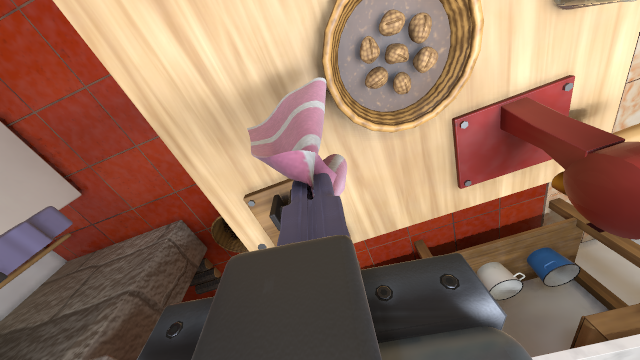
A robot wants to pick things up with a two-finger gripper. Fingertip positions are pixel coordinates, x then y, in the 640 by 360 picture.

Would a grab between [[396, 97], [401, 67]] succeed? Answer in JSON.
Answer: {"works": true}

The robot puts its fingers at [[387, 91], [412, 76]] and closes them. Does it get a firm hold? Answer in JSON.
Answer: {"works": true}

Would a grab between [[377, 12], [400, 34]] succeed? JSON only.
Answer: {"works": true}

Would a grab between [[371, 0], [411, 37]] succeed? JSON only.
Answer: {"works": false, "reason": "blocked"}

